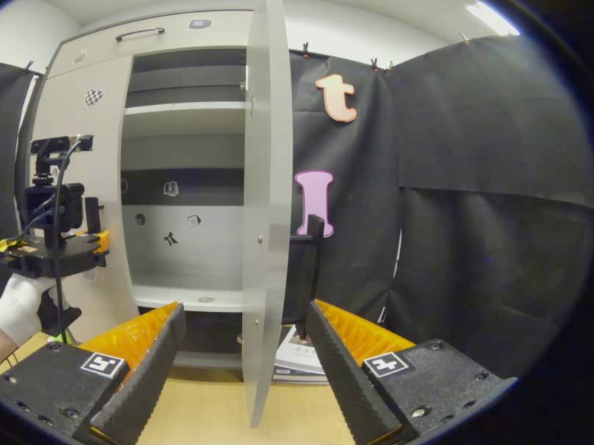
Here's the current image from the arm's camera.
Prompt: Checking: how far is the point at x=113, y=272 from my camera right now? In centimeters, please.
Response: ~36.6 cm

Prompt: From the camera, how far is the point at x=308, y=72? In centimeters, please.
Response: ~93.1 cm

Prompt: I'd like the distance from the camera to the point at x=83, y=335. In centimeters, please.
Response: ~37.2 cm

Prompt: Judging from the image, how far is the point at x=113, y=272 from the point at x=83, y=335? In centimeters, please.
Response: ~30.6 cm

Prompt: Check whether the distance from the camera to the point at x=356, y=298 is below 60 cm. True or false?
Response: False

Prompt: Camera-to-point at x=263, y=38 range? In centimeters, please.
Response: ~15.6 cm

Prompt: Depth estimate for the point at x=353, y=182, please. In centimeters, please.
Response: ~104.8 cm

